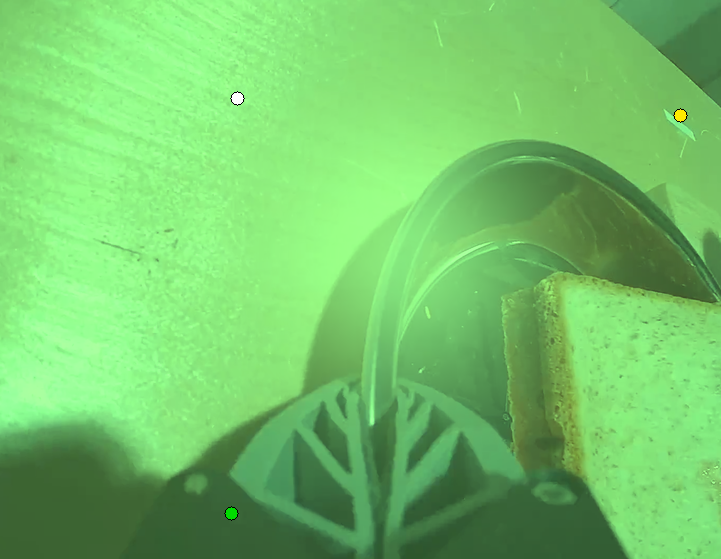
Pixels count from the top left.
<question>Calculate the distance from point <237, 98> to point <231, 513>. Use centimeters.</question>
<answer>Straight-line distance, point <237, 98> to point <231, 513>: 12.4 cm.</answer>
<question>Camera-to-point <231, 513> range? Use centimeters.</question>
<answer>From where the picture was taken, point <231, 513> is about 7.3 cm away.</answer>
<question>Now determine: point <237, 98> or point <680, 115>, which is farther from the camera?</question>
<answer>Of point <237, 98> and point <680, 115>, the one sitting further away is point <680, 115>.</answer>
